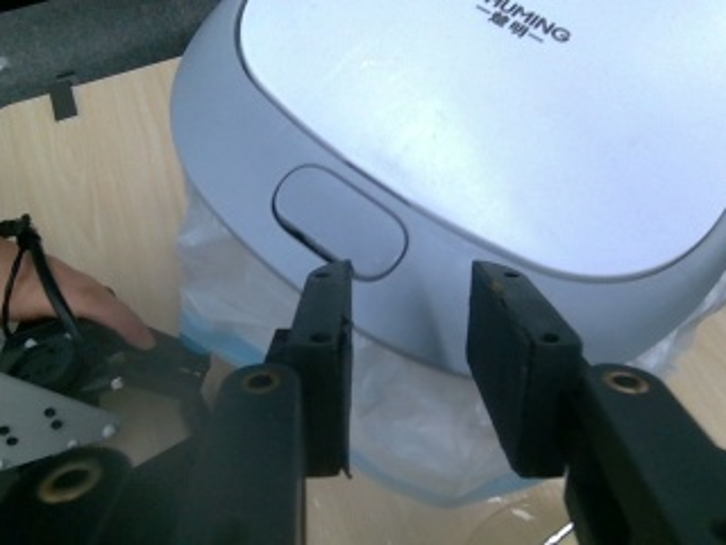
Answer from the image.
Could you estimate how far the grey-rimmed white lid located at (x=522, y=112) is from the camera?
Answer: 5.9 inches
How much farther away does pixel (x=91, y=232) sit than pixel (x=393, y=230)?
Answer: 11.1 inches
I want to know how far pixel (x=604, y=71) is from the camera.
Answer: 6.1 inches
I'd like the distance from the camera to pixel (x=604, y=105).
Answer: 5.9 inches
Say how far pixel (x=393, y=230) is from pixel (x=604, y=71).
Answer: 3.4 inches
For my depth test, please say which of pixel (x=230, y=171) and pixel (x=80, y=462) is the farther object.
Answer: Pixel (x=230, y=171)
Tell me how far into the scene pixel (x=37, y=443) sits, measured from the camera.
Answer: 9.5 inches
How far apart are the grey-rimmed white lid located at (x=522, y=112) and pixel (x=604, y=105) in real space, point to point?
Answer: 1.0 inches
